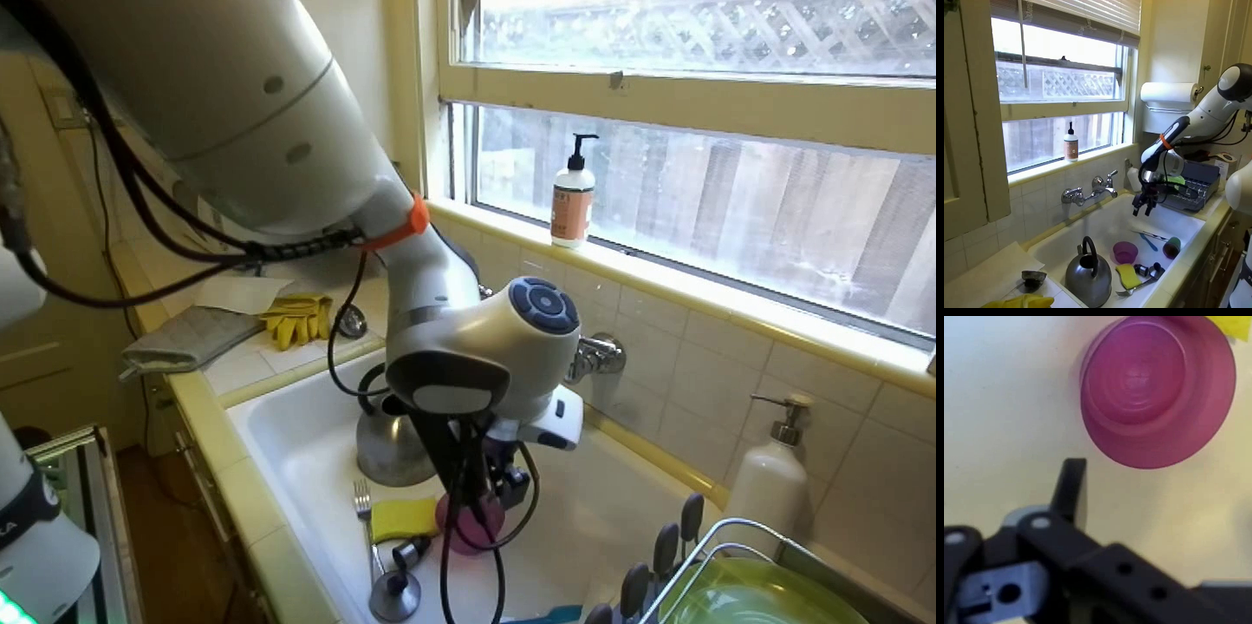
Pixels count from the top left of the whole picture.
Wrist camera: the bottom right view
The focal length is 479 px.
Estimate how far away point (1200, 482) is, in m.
0.43
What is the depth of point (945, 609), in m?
0.09
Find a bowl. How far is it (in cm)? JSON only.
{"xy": [1132, 380], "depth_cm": 36.5}
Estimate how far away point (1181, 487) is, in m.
0.42
